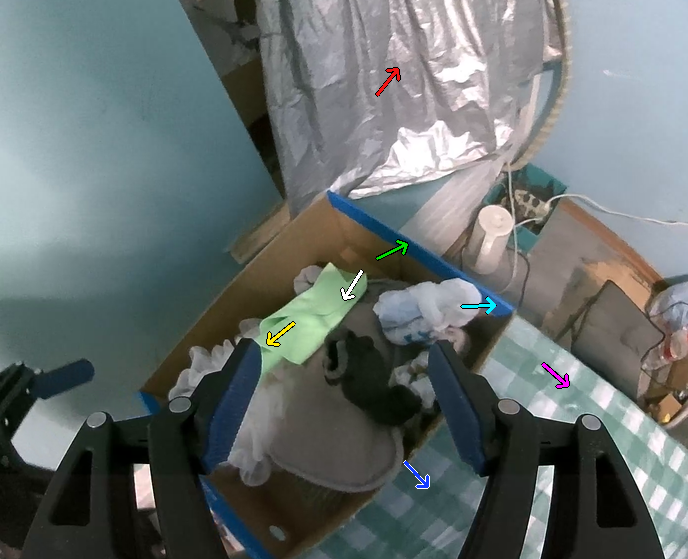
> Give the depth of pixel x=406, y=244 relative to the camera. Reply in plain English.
Pixel x=406, y=244 sits 27.6cm from the camera.
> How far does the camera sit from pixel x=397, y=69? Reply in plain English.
The depth of pixel x=397, y=69 is 33.6cm.
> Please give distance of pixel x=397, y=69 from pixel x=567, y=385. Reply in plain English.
Pixel x=397, y=69 and pixel x=567, y=385 are 44.9cm apart.
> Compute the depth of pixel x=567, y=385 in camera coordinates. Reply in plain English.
From the lens, pixel x=567, y=385 is about 26.7cm away.
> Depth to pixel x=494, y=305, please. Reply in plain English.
Relative to the camera, pixel x=494, y=305 sits at a depth of 23.3cm.
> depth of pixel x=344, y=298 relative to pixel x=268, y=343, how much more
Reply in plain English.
Depth-wise, pixel x=344, y=298 exceeds pixel x=268, y=343 by 6.2cm.
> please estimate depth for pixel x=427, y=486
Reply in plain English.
Pixel x=427, y=486 lies at roughly 26.2cm from the camera.
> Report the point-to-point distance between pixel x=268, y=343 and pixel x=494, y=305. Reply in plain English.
The Euclidean distance from pixel x=268, y=343 to pixel x=494, y=305 measures 18.5cm.
